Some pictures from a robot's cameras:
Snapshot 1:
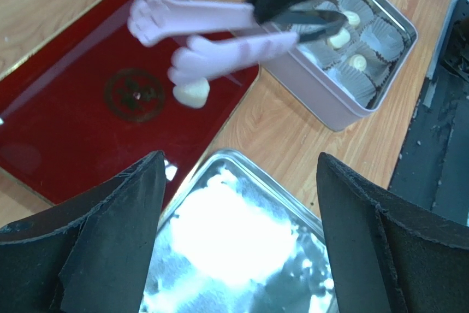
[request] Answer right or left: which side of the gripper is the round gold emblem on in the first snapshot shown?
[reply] Left.
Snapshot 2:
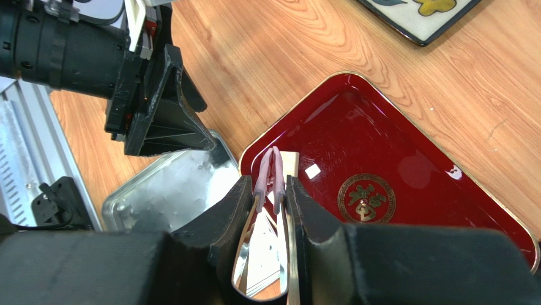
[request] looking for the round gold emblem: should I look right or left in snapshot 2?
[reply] Right.
